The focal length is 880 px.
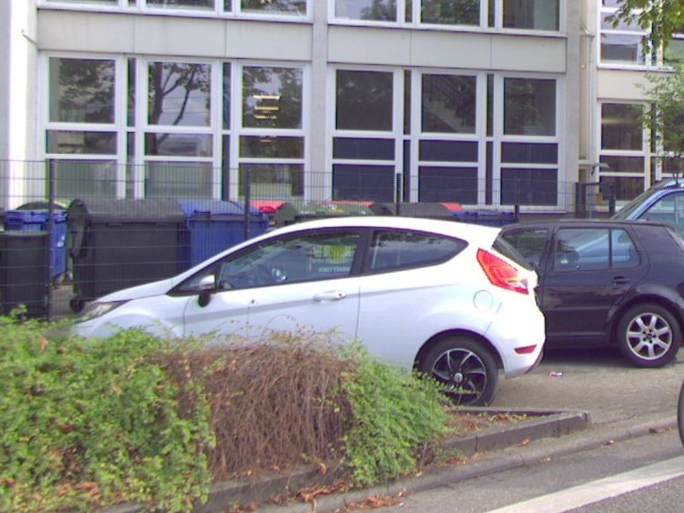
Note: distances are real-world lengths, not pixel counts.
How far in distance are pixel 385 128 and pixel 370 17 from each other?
7.34 feet

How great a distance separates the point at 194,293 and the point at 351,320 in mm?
1231

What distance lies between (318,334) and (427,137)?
1217cm

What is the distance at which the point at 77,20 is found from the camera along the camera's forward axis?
1765cm

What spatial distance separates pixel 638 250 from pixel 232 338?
4158mm

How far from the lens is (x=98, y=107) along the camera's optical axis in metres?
22.7

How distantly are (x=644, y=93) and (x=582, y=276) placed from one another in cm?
1581

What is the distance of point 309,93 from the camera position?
59.6 feet

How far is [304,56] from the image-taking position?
1804cm

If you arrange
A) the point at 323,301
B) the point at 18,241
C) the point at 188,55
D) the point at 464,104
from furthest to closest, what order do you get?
the point at 464,104, the point at 188,55, the point at 18,241, the point at 323,301

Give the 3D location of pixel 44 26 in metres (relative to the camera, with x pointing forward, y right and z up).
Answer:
(17.60, -5.59, 4.25)

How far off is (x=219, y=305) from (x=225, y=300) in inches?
2.4

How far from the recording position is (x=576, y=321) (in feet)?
28.0

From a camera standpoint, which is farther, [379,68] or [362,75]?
[362,75]

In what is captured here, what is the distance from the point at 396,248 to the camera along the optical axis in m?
8.02

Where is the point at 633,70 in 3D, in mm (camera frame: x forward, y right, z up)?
(22561, 7793, 4755)

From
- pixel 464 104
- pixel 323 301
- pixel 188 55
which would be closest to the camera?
pixel 323 301

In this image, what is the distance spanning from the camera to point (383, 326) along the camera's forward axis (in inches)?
263

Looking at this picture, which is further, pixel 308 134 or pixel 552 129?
pixel 552 129

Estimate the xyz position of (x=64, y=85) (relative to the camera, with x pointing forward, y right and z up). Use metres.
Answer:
(19.98, -5.90, 3.59)

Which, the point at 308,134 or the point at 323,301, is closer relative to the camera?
the point at 323,301

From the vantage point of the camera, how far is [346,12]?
72.0 feet

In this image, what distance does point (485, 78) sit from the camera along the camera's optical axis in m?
18.4
